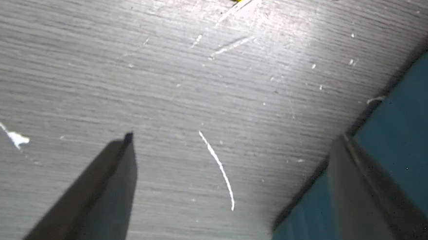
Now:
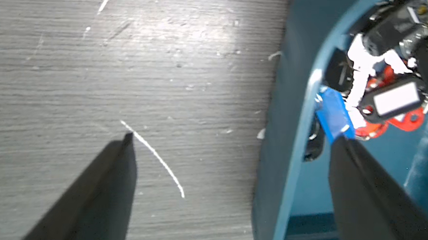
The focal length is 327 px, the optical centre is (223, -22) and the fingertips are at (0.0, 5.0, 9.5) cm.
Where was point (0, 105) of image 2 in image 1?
[79, 95]
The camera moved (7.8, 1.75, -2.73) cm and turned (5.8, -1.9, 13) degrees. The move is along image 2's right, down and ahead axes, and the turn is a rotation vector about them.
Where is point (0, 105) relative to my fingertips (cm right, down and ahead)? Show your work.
Match in image 1: (79, 95)
Lens distortion: small
Corrected for the turn = (79, 95) rotated by (-5.8, 1.9, -13) degrees = (120, 162)
Disparity in x = 120 - 0 = 120 px
Pixels from centre = 120 - 223 = -103 px
Depth = (focal length × move right - pixels from centre × move ahead) / disparity = (327 × 7.8 - (-103) × (-2.73)) / 120 = (2550.6 - 281.19) / 120 = 2269.41 / 120 = 18.9 cm
Right of the camera ≈ -13.0 cm
Down from the camera ≈ 7.0 cm
Offset = (right, down, depth) - fingertips = (-13.0, 7.0, 18.9) - (0.0, 5.0, 9.5) = (-13.0, 2.0, 9.4) cm
If I closed now, would that point be between the fingertips? no
